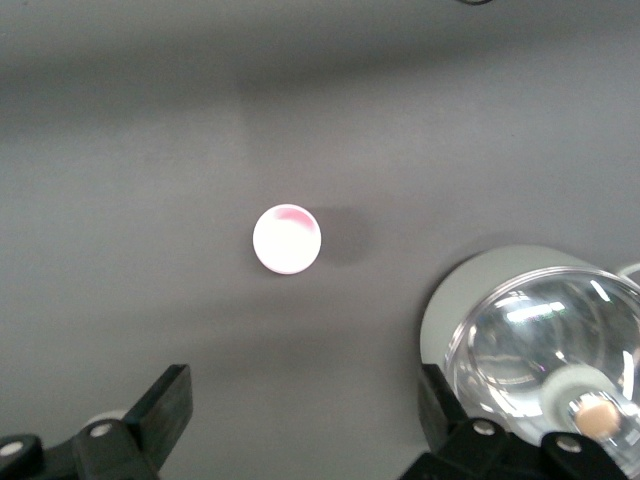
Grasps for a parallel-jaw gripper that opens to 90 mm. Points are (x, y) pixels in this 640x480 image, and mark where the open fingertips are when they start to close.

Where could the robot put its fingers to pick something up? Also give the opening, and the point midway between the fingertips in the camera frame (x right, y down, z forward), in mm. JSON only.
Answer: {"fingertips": [[257, 218], [324, 236]], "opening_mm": 90, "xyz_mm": [-41, -19, 508]}

